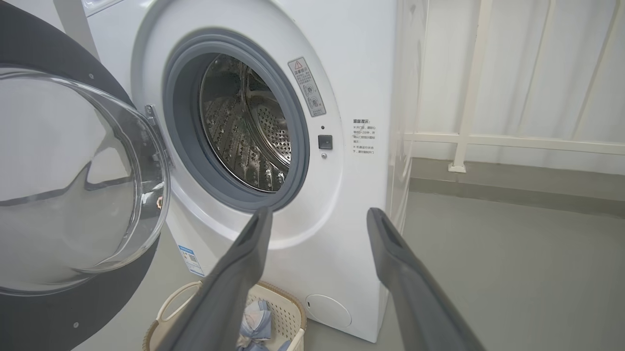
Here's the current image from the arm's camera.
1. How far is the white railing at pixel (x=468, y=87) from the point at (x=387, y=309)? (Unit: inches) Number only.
37
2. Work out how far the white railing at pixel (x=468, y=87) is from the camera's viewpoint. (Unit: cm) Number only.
96
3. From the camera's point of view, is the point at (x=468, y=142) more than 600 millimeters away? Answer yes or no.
Yes
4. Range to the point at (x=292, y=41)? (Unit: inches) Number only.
13
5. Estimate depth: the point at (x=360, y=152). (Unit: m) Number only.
0.33
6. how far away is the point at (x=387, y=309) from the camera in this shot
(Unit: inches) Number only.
23
